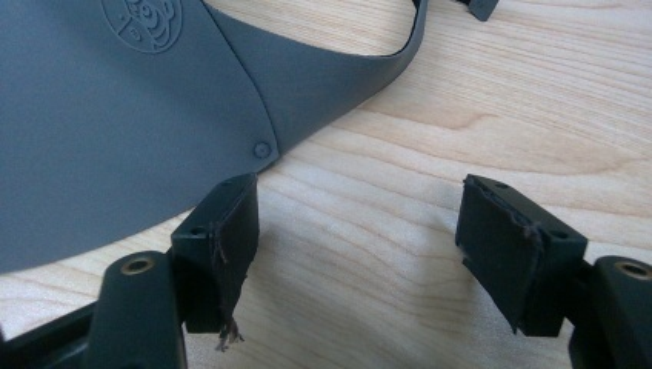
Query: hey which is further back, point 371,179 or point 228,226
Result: point 371,179
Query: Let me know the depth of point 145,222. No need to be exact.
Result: 13 cm
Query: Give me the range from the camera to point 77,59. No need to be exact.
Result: 10 cm
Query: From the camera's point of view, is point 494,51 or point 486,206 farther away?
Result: point 494,51
